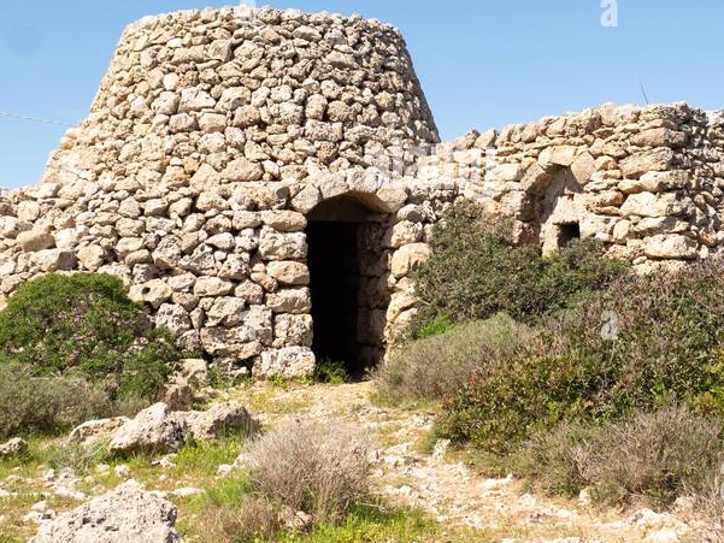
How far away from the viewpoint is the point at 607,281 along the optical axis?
11.7 metres

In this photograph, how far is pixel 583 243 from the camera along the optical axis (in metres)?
12.3

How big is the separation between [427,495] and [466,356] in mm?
3071

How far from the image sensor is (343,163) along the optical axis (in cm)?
1396

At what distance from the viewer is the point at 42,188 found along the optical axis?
13814 mm

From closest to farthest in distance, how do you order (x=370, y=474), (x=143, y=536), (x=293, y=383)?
(x=143, y=536) < (x=370, y=474) < (x=293, y=383)

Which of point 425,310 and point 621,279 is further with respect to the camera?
point 425,310

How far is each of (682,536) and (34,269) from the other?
9.61 metres

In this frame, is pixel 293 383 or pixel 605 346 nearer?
pixel 605 346

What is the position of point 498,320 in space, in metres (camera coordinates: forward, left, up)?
(11.04, -1.60, -0.57)

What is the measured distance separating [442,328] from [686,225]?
10.9ft

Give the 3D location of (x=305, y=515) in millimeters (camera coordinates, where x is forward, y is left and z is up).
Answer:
(6318, 360, -1590)

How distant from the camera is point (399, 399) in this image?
1058 cm

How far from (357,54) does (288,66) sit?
1237 millimetres

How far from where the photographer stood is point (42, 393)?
991cm

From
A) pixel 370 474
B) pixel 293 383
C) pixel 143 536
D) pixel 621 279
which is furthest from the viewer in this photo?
pixel 293 383

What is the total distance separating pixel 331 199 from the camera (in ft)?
46.1

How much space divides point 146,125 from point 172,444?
23.4ft

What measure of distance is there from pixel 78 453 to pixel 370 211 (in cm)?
712

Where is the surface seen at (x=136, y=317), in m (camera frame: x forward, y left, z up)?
(12.09, 2.79, -0.56)

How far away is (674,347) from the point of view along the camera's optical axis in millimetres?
7893

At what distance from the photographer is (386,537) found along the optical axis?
20.2 ft
